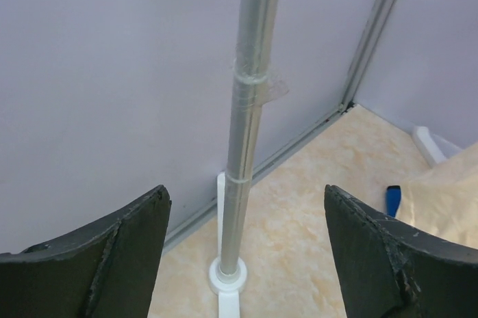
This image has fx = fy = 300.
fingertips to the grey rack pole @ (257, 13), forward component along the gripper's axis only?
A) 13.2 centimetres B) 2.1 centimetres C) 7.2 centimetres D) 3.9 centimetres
C)
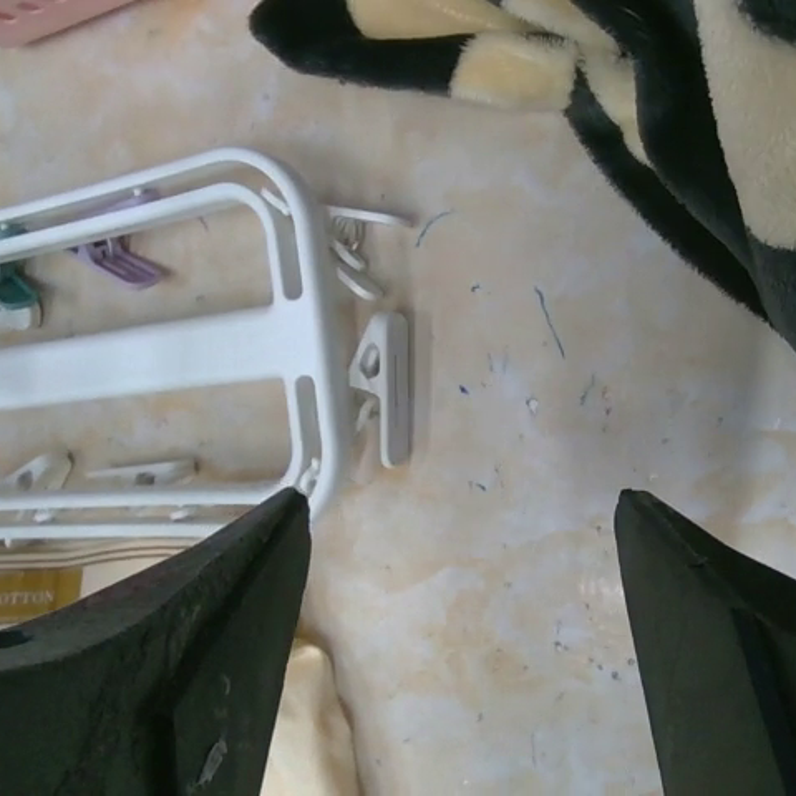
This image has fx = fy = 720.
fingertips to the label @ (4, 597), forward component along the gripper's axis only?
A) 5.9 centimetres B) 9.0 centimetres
A)
